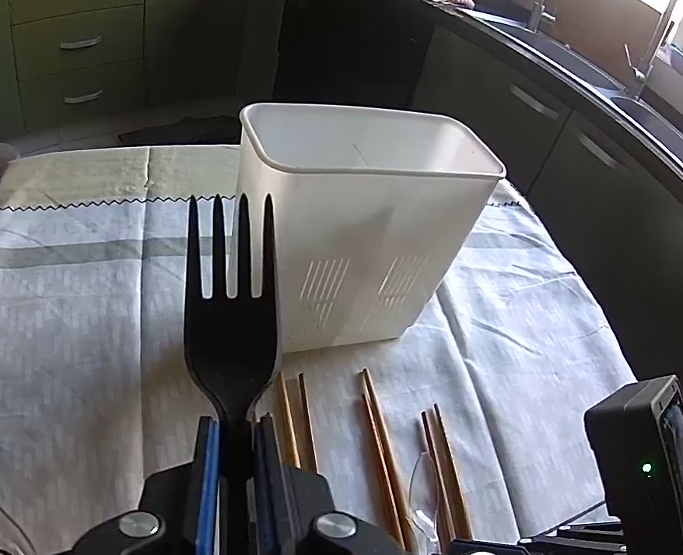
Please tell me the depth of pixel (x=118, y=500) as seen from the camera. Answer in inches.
9 inches
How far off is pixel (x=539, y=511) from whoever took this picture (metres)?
0.30 metres
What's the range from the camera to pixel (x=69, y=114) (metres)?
1.49 metres
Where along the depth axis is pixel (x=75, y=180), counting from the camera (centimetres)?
40 centimetres
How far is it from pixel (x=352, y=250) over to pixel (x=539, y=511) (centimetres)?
23 centimetres
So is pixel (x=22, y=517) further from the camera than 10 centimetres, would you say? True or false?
True
